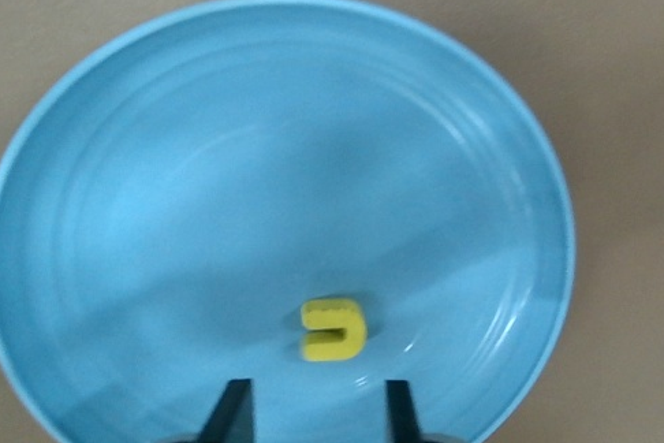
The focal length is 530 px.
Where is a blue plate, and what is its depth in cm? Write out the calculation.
Position in the image: (116, 216)
Edge pixels: (11, 144), (548, 357)
Apparent size = √((548 − 11)² + (357 − 144)²) = 578 px
Actual size ≈ 19.3 cm
Depth = focal length × actual size / apparent size = 530 × 19.3 / 578 = 17.7 cm
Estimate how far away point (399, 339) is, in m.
0.21
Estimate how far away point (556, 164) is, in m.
0.17
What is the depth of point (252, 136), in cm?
17.6
